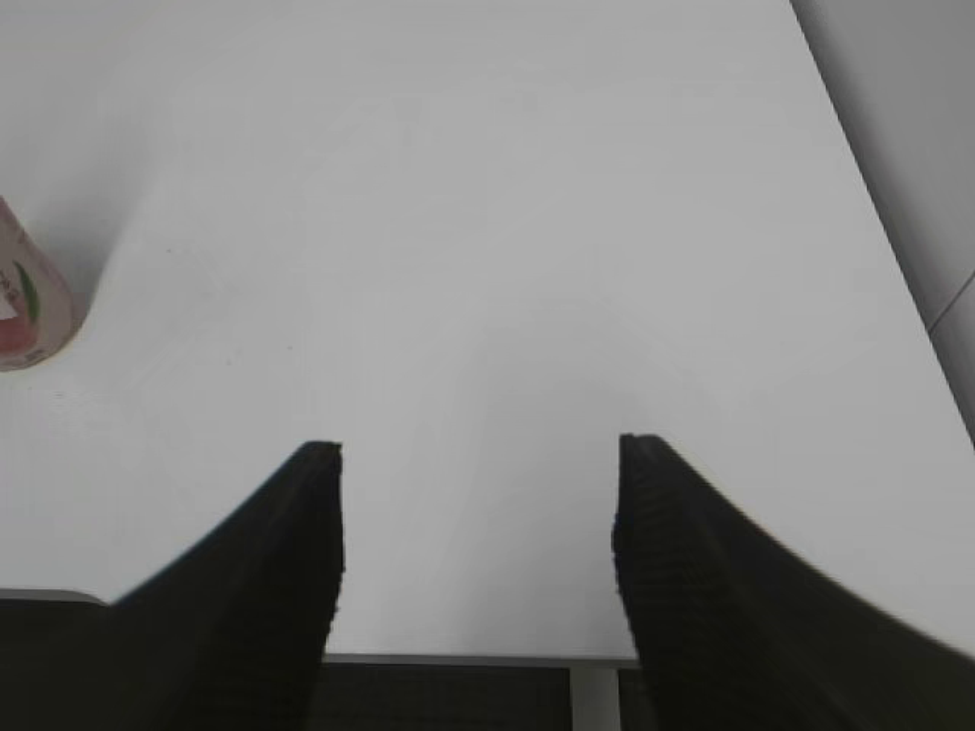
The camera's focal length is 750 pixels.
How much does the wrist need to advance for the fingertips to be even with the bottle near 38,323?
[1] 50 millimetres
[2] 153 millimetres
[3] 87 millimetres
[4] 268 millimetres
4

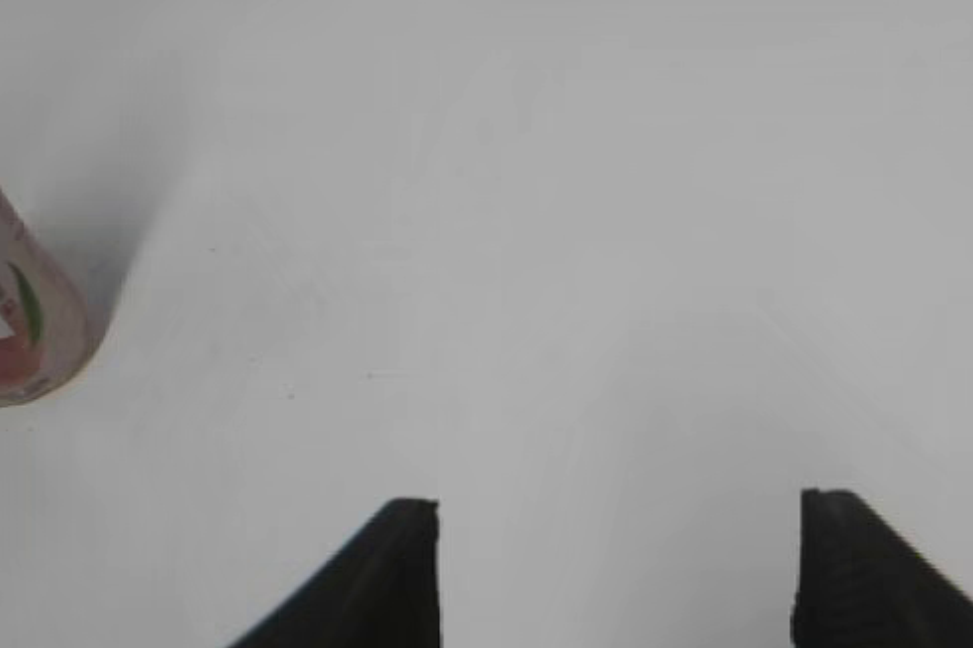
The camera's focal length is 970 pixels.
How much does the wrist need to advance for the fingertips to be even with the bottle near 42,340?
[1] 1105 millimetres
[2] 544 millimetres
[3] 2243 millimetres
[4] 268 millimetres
4

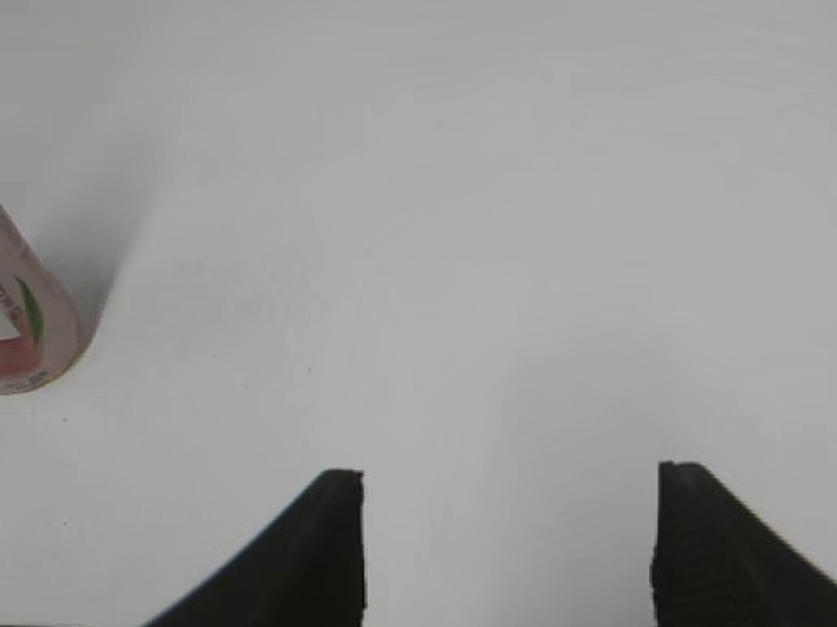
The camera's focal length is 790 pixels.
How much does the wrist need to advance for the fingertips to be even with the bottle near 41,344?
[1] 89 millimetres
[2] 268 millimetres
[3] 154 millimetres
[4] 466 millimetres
2

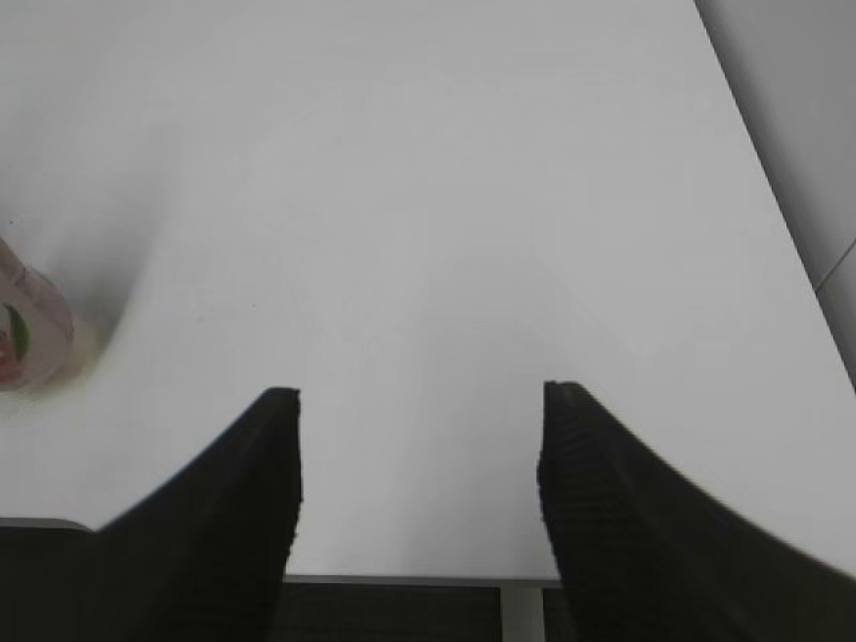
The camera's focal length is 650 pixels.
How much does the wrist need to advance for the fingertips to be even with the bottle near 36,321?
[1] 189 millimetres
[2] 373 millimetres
1

